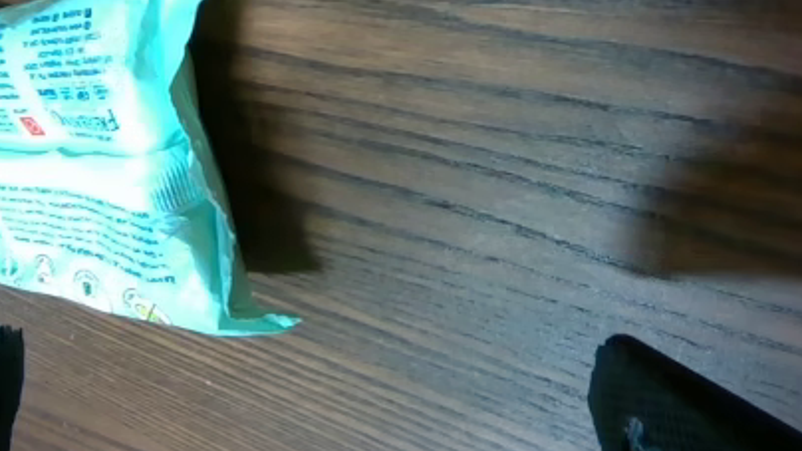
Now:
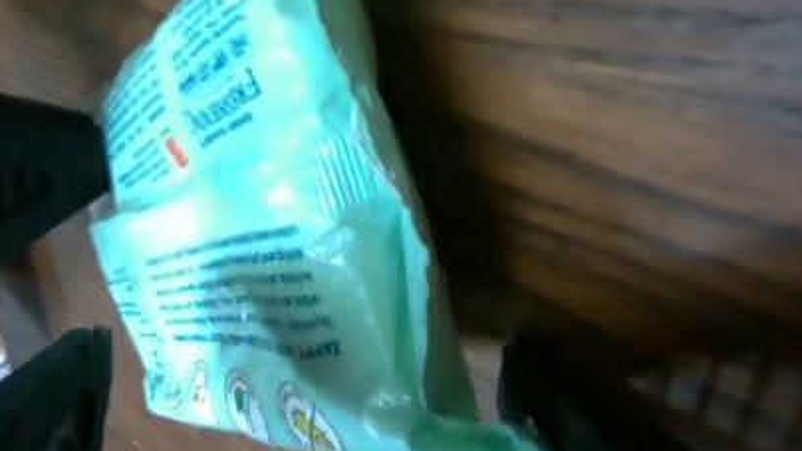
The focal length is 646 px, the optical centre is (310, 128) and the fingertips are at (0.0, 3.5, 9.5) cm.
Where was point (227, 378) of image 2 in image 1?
[75, 274]
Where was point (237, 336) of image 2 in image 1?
[86, 250]
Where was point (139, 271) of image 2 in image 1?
out of view
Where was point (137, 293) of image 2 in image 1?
out of view
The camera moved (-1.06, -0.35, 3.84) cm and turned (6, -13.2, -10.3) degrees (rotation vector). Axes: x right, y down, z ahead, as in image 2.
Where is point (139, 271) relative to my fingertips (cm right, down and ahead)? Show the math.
Same point in image 1: out of view, so can't triangulate
Depth by eye ≈ 13.0 cm
Right of the camera = (x − centre x) × depth / focal length = (139 − 310) × 13.0 / 646 = -3.4 cm
Down from the camera = (y − centre y) × depth / focal length = (271 − 128) × 13.0 / 646 = 2.9 cm
From the fingertips = (right, down, depth) − fingertips = (-3.4, 2.9, 13.0) − (0.0, 3.5, 9.5) = (-3.4, -0.6, 3.5) cm
Between the fingers? no
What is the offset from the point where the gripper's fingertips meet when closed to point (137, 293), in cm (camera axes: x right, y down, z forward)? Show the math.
Same point in image 1: out of view, so can't triangulate
Depth by eye ≈ 13.3 cm
Right of the camera = (x − centre x) × depth / focal length = (137 − 310) × 13.3 / 646 = -3.6 cm
Down from the camera = (y − centre y) × depth / focal length = (293 − 128) × 13.3 / 646 = 3.4 cm
From the fingertips = (right, down, depth) − fingertips = (-3.6, 3.4, 13.3) − (0.0, 3.5, 9.5) = (-3.6, -0.1, 3.8) cm
Between the fingers? no
